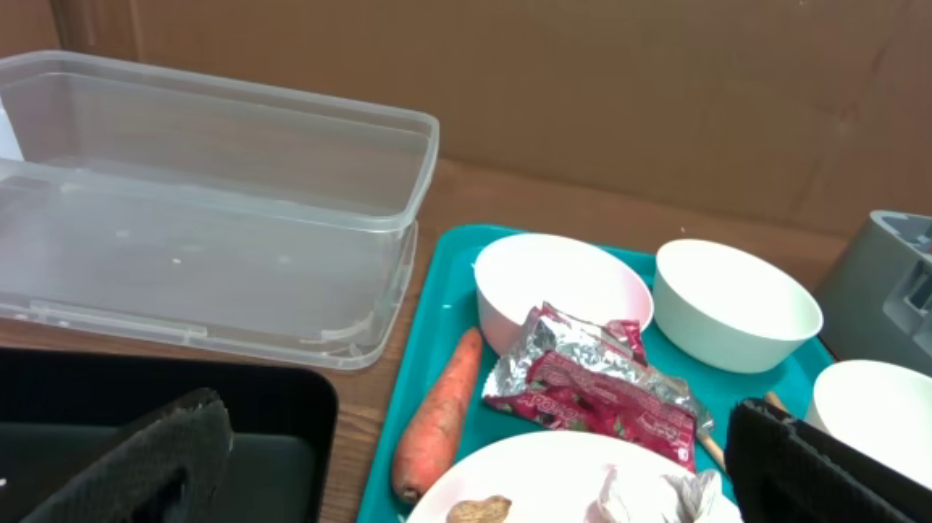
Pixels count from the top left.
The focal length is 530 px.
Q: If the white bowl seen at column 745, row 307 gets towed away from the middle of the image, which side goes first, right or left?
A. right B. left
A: A
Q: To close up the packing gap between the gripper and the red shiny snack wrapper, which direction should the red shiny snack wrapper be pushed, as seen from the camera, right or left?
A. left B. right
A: A
